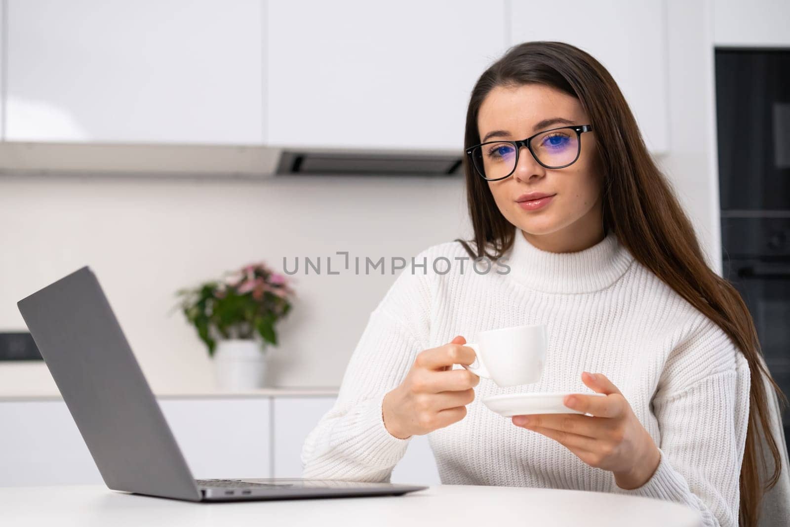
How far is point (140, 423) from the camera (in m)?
0.783
